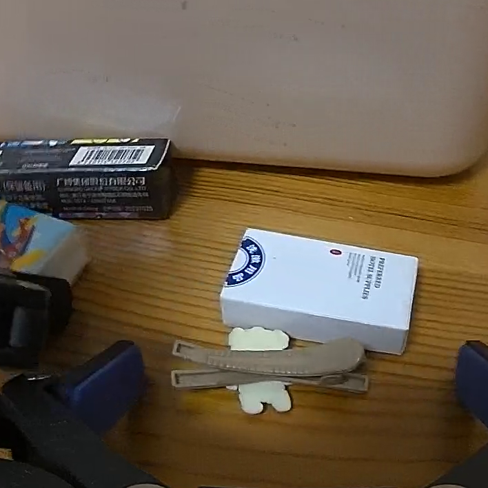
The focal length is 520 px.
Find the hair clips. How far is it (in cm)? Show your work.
Pixel: (268, 366)
Edges: (202, 365), (360, 365)
Size in pixels = 360 − 202 = 158 px
Real size ≈ 4.7 cm
Distance from the camera = focal length × real size ÷ size in pixels = 520 × 4.7 ÷ 158 = 15.5 cm
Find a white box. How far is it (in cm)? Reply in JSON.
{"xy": [323, 289], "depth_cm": 16.0}
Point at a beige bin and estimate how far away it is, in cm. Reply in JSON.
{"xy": [227, 21], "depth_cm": 16.1}
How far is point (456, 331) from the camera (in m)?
0.17
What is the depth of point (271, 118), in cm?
19.3
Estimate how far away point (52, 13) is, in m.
0.16
